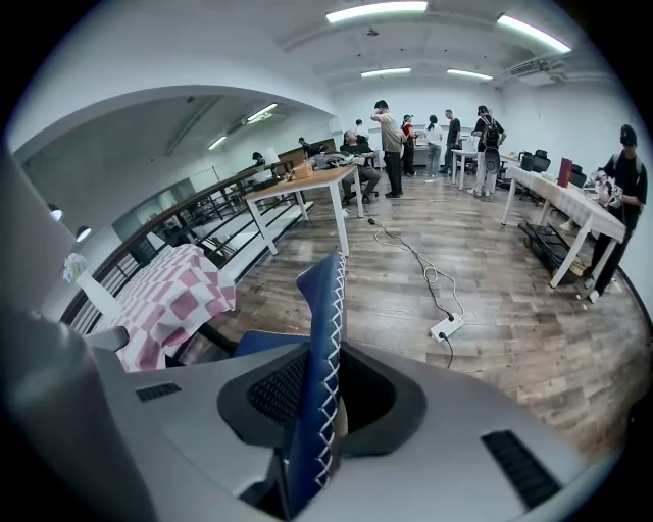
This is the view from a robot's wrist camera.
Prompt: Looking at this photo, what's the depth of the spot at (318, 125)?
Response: 409.4 cm

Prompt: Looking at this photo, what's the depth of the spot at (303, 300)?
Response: 118.9 cm

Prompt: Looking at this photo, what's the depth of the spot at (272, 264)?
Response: 167.0 cm

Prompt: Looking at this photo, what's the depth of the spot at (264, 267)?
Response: 166.1 cm

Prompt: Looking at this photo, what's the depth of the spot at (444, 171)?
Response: 342.7 cm

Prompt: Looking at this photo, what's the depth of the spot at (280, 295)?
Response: 128.7 cm

